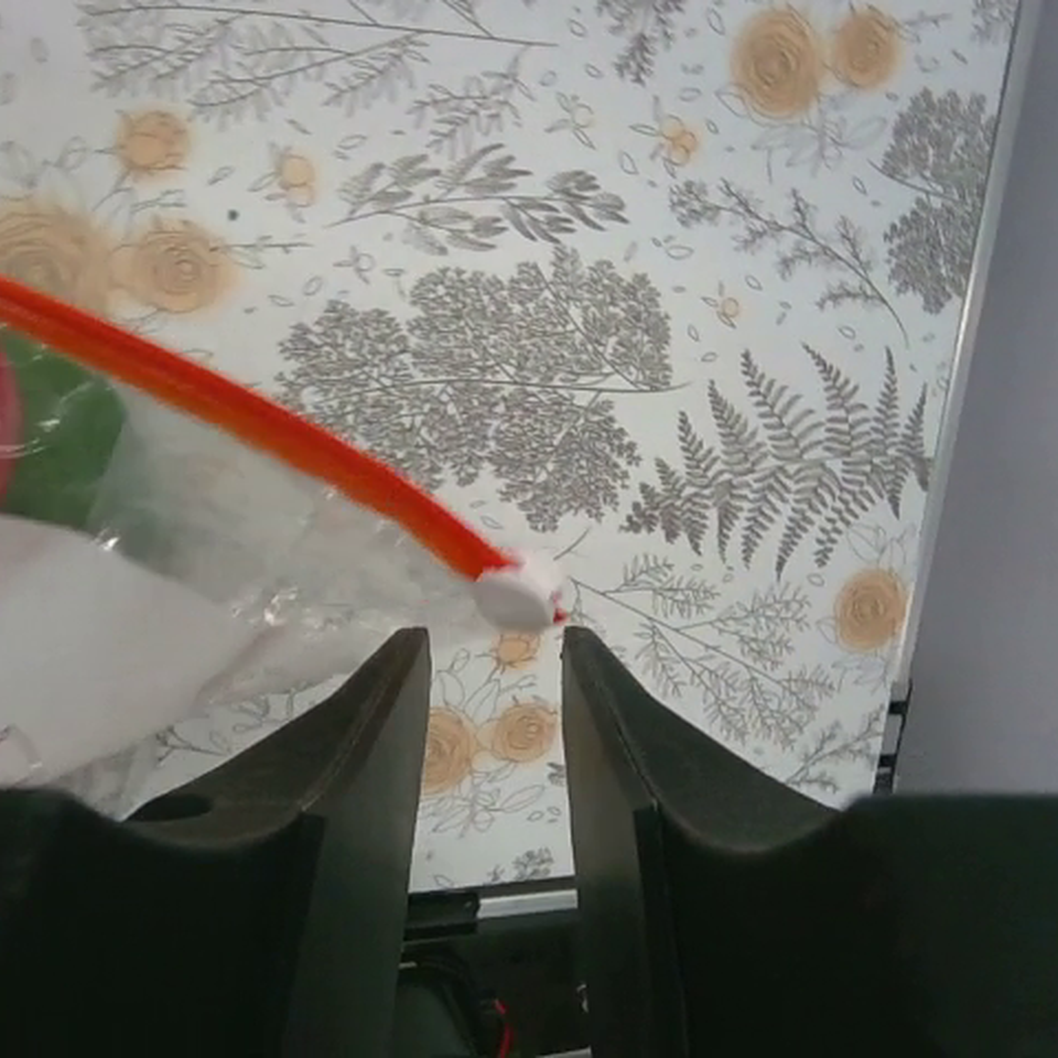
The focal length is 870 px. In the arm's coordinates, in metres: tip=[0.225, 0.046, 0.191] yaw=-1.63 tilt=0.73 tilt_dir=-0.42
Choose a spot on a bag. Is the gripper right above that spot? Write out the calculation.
Bag: at (95, 596)
Going straight down, the gripper lands at: (353, 498)
Gap right in the picture ~ -0.064 m
Gap up in the picture ~ 0.012 m (measured in the arm's xy plane; from this camera angle, the point appears below the landing spot)
Picture right, in the arm's axes = (cos(yaw), sin(yaw)) = (cos(-1.63), sin(-1.63)) = (-0.059, -0.998)
Picture up, in the arm's axes = (-sin(yaw), cos(yaw)) = (0.998, -0.059)
Move = gap right * picture right + gap up * picture up = -0.064 * (-0.059, -0.998) + 0.012 * (0.998, -0.059) = (0.016, 0.063) m
Goal = tip + move = (0.225, 0.046) + (0.016, 0.063) = (0.241, 0.109) m
Length of the move = sqrt(0.016**2 + 0.063**2) = 0.065 m
Lined up (within 0.02 m)? 0.065 >= 0.02, so no
